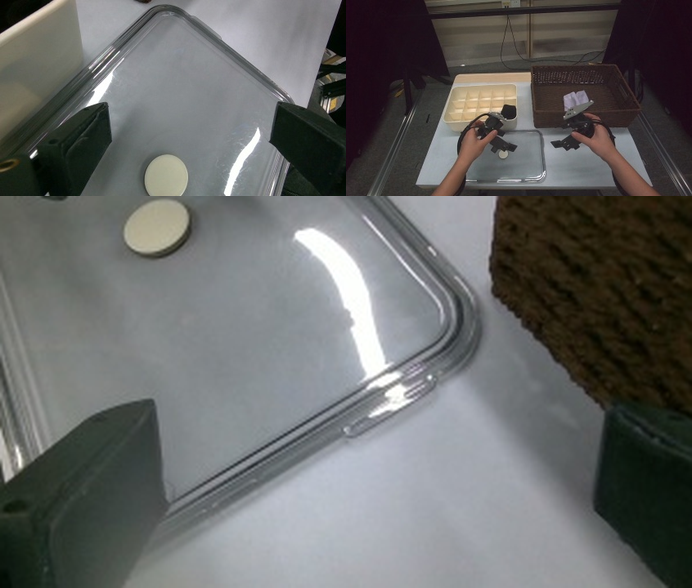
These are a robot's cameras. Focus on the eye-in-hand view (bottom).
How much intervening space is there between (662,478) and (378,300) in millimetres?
158

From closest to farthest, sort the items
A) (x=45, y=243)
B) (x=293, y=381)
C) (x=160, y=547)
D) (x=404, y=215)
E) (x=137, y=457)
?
1. (x=137, y=457)
2. (x=160, y=547)
3. (x=293, y=381)
4. (x=404, y=215)
5. (x=45, y=243)

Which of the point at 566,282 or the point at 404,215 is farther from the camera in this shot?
the point at 404,215

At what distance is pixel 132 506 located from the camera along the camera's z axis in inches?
3.10

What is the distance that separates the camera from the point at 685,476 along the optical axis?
0.233 ft

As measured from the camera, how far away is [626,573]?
0.541ft

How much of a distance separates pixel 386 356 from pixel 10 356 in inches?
7.23

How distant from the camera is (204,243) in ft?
0.82

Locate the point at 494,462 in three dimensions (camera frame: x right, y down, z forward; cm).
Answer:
(5.4, 2.6, 18.5)

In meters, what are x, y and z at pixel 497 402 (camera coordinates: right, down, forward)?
(0.058, 0.004, 0.195)

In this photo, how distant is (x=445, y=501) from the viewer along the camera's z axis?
182 mm

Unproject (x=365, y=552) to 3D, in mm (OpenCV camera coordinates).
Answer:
(7, 57, 179)

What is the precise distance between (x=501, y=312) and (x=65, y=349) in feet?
0.66

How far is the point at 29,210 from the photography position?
282 millimetres

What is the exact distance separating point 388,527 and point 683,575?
116mm

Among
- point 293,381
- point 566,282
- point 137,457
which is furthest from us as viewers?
point 293,381

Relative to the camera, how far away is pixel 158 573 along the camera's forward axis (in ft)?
0.61

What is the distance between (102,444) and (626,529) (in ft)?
0.28

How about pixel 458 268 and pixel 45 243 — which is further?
pixel 45 243

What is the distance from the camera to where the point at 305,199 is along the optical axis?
25.2 cm

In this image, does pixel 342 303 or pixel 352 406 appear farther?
pixel 342 303

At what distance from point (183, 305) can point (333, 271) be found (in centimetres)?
7.3

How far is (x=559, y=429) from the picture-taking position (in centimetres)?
18.7
